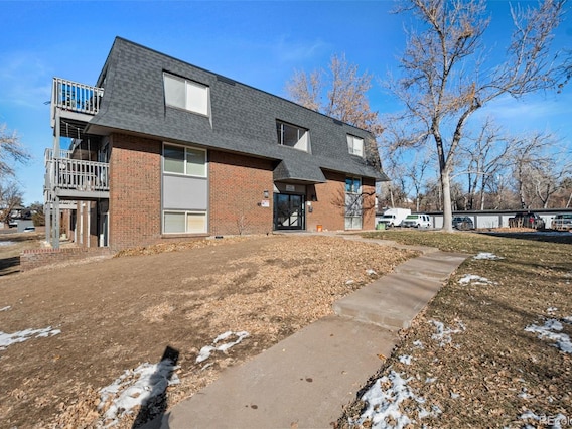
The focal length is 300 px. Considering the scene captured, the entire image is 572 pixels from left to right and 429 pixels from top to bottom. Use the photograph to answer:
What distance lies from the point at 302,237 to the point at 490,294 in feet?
25.1

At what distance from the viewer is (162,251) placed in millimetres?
10526

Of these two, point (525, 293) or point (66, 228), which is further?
point (66, 228)

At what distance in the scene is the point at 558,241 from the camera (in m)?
12.4

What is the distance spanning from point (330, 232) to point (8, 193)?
6592 cm

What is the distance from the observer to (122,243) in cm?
1083

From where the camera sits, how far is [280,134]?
17.1m

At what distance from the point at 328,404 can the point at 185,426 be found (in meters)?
1.15

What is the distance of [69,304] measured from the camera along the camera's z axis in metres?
5.45

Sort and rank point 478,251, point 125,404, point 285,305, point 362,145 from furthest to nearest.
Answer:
1. point 362,145
2. point 478,251
3. point 285,305
4. point 125,404

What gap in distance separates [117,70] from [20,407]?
11.4 metres

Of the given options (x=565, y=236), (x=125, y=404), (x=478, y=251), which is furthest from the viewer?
(x=565, y=236)

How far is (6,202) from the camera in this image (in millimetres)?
58270

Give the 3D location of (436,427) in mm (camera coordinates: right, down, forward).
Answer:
(1075, 1521, 2129)

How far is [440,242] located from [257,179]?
886 centimetres

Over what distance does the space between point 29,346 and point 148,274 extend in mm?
3204

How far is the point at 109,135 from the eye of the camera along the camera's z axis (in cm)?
1119

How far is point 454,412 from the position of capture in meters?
2.27

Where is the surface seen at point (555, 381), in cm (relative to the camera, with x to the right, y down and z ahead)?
(233, 144, 259)

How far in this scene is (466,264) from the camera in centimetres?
721

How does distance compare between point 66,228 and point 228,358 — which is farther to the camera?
point 66,228

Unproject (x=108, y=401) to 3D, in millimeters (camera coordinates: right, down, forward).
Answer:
(-1588, 1668, 2621)

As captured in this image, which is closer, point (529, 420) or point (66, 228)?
point (529, 420)
